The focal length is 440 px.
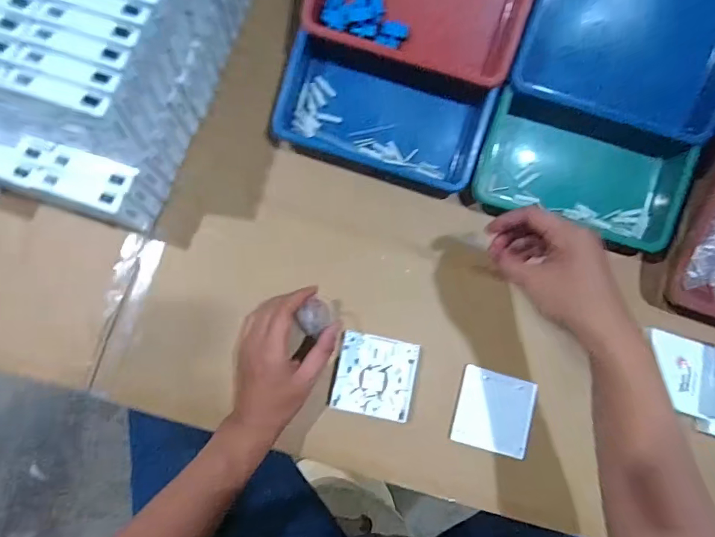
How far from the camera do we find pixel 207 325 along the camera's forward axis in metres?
0.528

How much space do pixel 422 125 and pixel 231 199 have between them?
0.819 ft

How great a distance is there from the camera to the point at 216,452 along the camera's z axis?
41.7cm

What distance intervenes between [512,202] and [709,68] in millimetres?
252

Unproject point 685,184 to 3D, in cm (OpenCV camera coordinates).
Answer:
(38.1, -9.7, 51.2)

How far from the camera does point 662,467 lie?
1.099 feet

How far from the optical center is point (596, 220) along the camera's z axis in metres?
0.545

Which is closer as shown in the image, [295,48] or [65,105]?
[65,105]

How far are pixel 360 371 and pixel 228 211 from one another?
24.5 centimetres

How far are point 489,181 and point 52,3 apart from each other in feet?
1.523

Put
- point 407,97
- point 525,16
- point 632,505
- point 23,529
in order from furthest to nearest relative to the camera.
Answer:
1. point 23,529
2. point 407,97
3. point 525,16
4. point 632,505

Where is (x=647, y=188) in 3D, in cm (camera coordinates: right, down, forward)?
(35.4, -9.7, 53.8)

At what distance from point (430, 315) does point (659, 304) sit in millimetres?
282

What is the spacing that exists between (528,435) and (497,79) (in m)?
0.402

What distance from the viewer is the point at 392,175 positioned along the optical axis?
53.8 centimetres

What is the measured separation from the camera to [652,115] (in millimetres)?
519

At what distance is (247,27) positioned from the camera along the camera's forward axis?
0.574m

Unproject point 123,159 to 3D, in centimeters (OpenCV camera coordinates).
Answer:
(-22.5, -10.5, 42.4)

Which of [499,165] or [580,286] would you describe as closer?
[580,286]

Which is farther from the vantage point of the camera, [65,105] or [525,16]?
[525,16]

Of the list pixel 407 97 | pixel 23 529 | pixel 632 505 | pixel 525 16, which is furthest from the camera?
pixel 23 529

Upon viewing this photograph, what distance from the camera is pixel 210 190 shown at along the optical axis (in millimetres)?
530

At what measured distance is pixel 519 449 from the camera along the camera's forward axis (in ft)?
1.635
